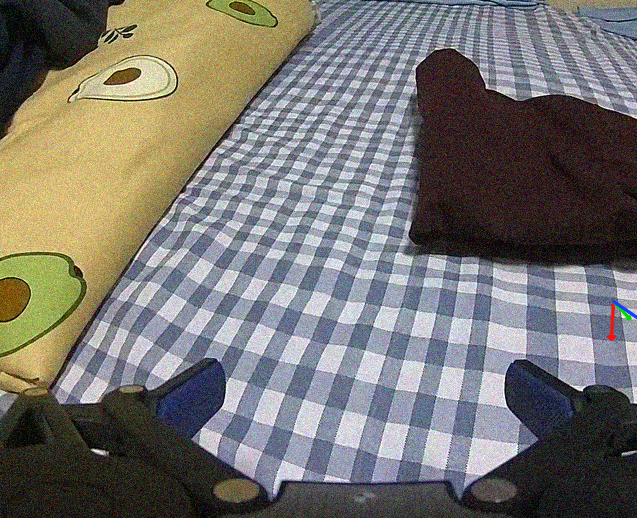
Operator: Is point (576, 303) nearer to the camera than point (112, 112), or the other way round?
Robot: point (576, 303)
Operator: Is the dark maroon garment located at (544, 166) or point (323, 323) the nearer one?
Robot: point (323, 323)
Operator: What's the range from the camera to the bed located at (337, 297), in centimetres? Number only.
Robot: 37.5
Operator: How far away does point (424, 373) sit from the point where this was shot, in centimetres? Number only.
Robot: 31.4
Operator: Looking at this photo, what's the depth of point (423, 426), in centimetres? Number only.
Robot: 28.3
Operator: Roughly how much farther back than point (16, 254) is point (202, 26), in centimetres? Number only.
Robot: 25.1
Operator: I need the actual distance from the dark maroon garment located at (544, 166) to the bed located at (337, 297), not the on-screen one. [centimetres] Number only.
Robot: 25.8
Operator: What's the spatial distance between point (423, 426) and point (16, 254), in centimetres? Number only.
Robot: 37.7
